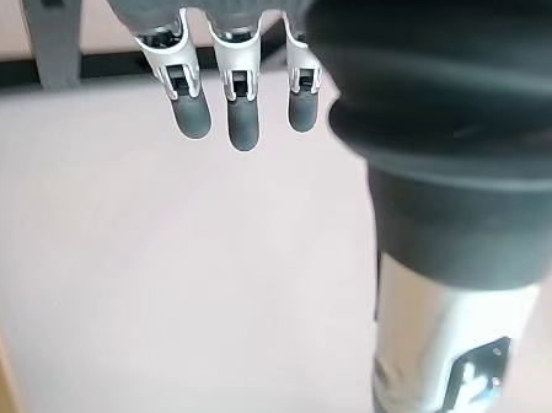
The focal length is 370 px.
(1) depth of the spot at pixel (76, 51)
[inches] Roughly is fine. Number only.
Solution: 7
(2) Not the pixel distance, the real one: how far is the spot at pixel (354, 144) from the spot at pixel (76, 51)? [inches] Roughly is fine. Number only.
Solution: 7
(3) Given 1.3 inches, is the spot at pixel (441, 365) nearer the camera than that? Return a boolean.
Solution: false
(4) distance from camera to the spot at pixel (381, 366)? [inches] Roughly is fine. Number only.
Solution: 4
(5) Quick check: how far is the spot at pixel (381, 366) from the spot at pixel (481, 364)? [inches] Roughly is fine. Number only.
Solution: 1
